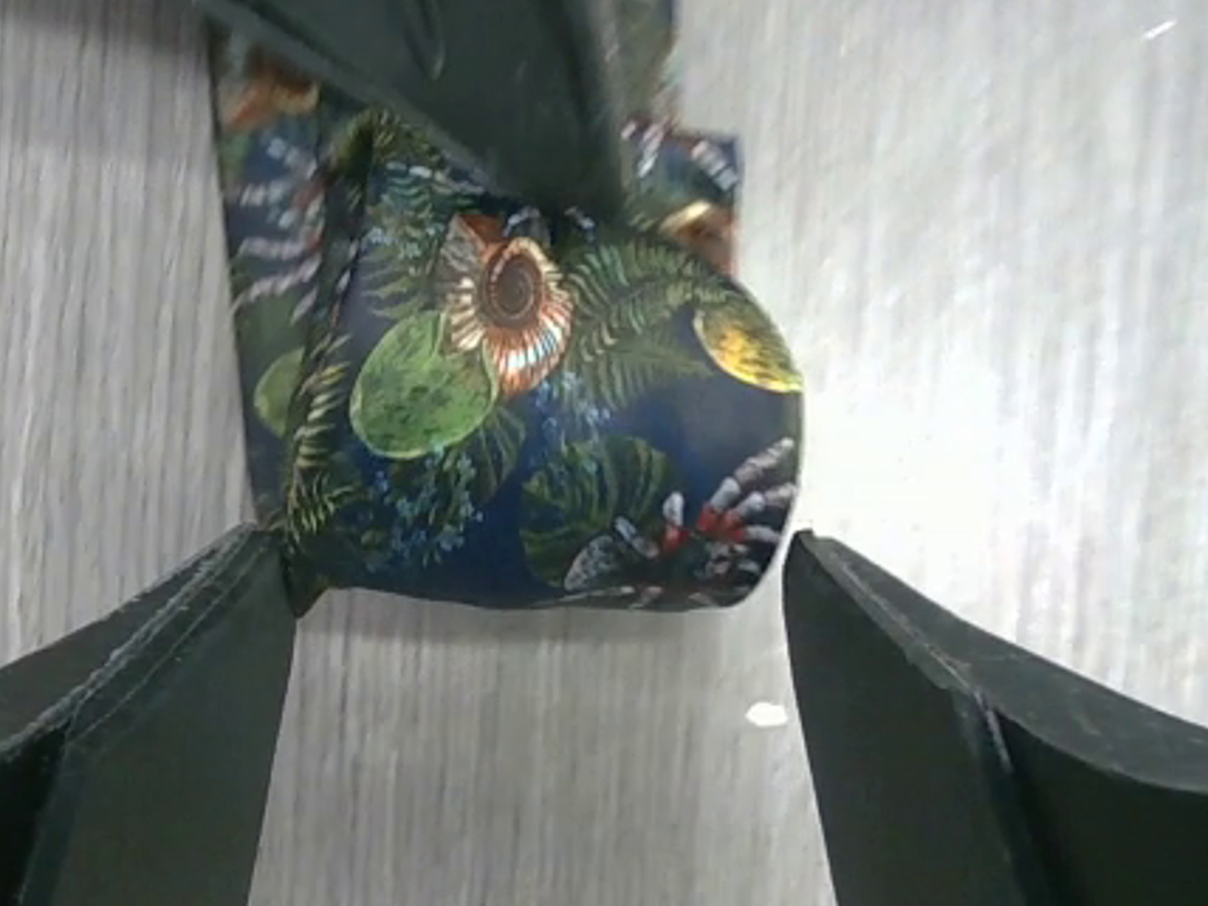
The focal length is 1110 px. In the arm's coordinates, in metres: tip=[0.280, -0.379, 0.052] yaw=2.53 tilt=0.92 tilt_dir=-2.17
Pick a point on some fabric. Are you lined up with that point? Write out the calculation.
Fabric: at (512, 405)
Spot straight below the gripper: (542, 559)
Offset right in the picture ≈ -0.004 m
Offset up in the picture ≈ 0.019 m
Picture right, in the arm's axes = (cos(yaw), sin(yaw)) = (cos(2.53), sin(2.53)) = (-0.819, 0.574)
Picture up, in the arm's axes = (-sin(yaw), cos(yaw)) = (-0.574, -0.819)
Move = offset right × picture right + offset up × picture up = -0.004 × (-0.819, 0.574) + 0.019 × (-0.574, -0.819) = (-0.008, -0.018) m
Goal = tip + move = (0.280, -0.379) + (-0.008, -0.018) = (0.272, -0.397) m
Distance to move = √((-0.008)² + (-0.018)²) = 0.01970 m
Lined up (within 0.02 m)? 0.01970 < 0.02, so yes
